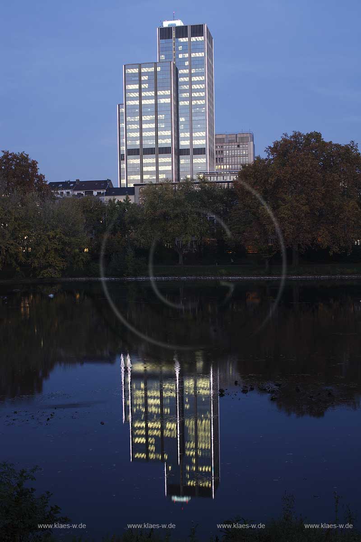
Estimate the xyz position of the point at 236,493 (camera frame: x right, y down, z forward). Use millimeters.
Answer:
(819, 3248, 7730)

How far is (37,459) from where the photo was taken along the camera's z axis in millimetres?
8914

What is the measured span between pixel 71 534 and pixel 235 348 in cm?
1159

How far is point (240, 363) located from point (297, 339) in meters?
4.50

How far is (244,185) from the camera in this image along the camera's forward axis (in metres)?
64.7

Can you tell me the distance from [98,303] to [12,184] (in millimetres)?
50496

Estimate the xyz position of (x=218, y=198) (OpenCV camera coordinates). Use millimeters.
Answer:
(5720, -10864, 79500)

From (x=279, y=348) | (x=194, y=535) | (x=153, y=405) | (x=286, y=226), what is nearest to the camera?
(x=194, y=535)

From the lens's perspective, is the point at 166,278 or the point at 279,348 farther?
the point at 166,278

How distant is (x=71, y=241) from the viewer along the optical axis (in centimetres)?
6169

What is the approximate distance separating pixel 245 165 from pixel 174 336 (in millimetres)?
51324

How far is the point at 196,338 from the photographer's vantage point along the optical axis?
20.2 m

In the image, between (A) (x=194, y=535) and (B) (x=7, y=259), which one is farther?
(B) (x=7, y=259)

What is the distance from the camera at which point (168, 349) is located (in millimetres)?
18062

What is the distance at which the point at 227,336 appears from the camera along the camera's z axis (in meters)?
20.5

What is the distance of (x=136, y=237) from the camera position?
7112cm

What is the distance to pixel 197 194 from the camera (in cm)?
7881

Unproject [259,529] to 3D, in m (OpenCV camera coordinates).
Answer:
(0.96, 3.14, 6.46)

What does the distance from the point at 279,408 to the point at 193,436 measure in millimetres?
2368

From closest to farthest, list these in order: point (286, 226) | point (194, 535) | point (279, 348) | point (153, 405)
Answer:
point (194, 535), point (153, 405), point (279, 348), point (286, 226)

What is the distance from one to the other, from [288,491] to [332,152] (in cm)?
5797

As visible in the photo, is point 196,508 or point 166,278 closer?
point 196,508

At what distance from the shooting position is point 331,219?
60.1 m
